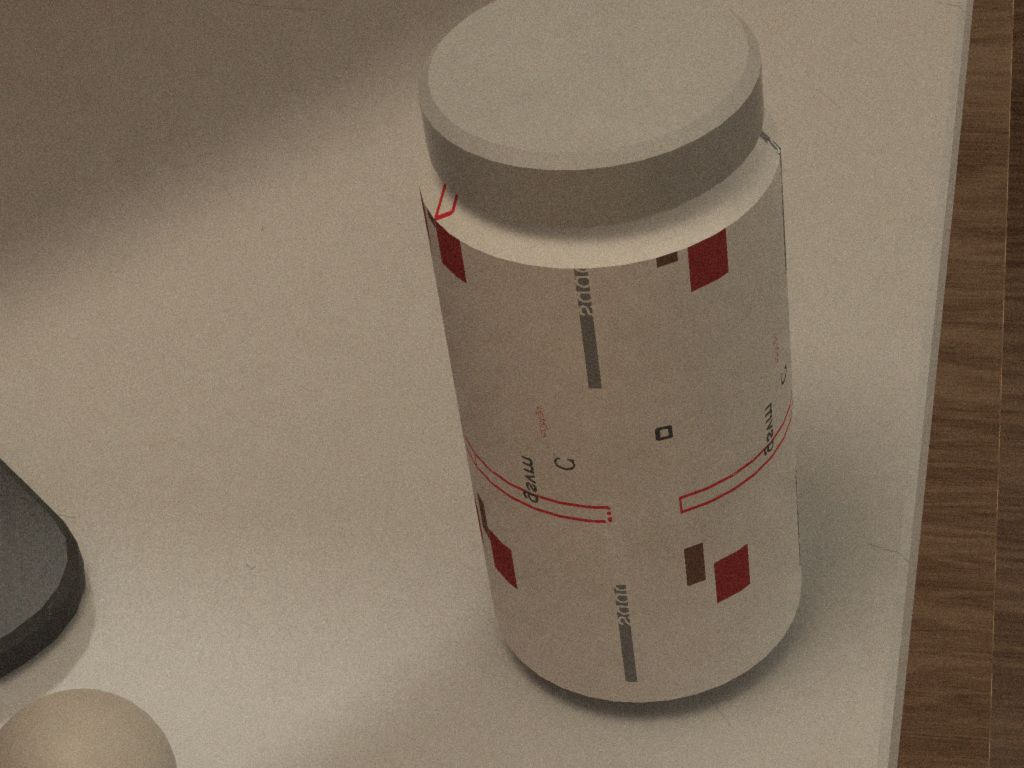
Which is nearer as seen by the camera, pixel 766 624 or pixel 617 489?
pixel 617 489

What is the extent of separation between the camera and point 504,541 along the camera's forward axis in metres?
0.43

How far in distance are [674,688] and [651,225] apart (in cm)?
10.9

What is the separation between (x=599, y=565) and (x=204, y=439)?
14.1cm

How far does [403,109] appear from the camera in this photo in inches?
24.31

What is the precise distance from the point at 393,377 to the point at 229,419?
40 millimetres

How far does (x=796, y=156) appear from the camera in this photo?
0.58 meters

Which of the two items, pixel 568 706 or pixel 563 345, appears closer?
pixel 563 345

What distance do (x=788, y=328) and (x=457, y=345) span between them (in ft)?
0.20

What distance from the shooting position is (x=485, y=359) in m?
0.39

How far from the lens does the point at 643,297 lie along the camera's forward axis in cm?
37.2

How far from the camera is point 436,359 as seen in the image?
53.4 cm

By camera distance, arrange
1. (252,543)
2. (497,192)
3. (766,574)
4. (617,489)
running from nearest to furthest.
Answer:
(497,192), (617,489), (766,574), (252,543)

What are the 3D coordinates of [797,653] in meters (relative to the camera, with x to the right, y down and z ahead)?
(0.057, 0.054, 0.450)

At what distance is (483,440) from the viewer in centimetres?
41.1

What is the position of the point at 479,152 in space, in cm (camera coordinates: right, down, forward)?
(-0.5, -3.8, 36.4)

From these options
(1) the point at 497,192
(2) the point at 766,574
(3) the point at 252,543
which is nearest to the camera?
(1) the point at 497,192

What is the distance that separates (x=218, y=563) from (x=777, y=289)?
156 mm

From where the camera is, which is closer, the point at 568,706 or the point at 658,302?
the point at 658,302

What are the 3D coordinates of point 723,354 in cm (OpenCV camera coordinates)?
(3.7, -0.5, 38.7)

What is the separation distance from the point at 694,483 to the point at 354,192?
8.40 inches

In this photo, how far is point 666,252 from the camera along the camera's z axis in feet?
1.21

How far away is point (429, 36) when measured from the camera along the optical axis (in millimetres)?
645
